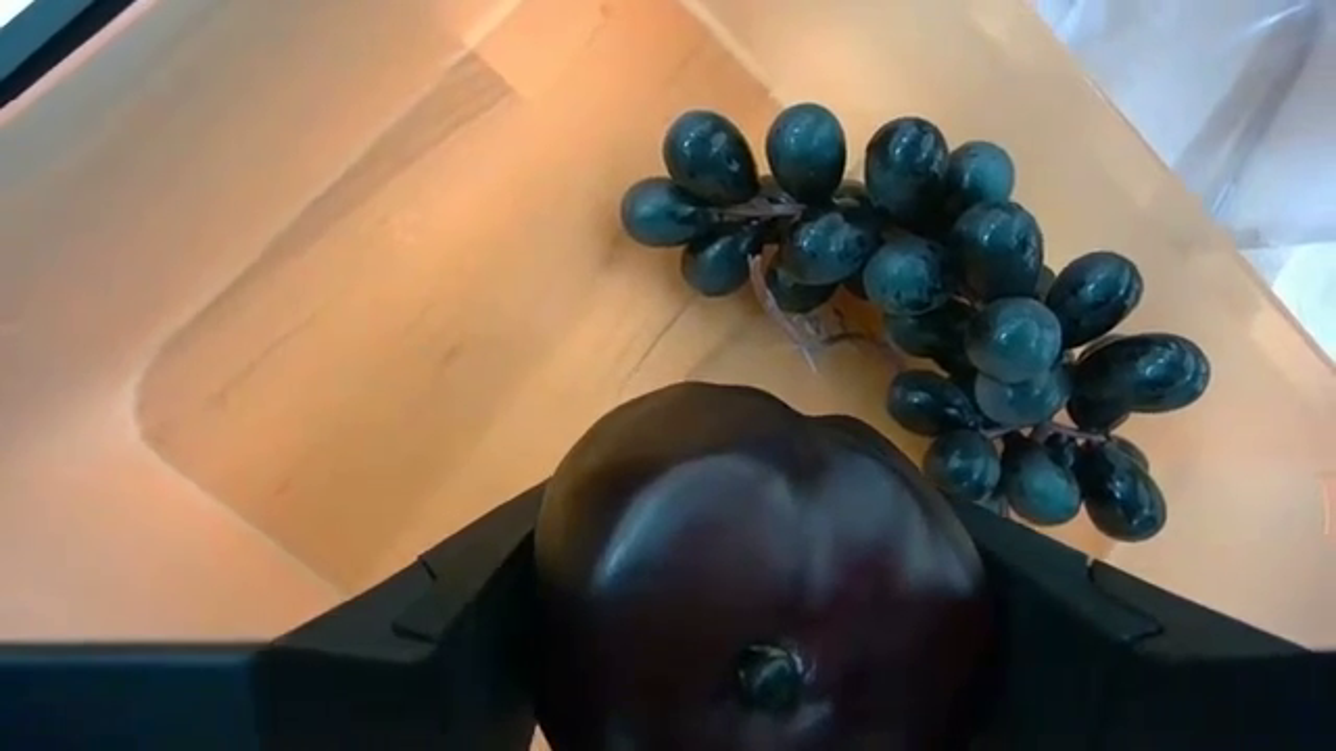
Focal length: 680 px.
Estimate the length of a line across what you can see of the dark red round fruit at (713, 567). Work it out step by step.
Actual span ≈ 5.0 cm
Endpoints: (537, 567), (982, 567)
Span in pixels = 982 − 537 = 445 px
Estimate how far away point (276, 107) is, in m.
0.15
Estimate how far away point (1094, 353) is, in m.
0.15
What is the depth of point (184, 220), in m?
0.14
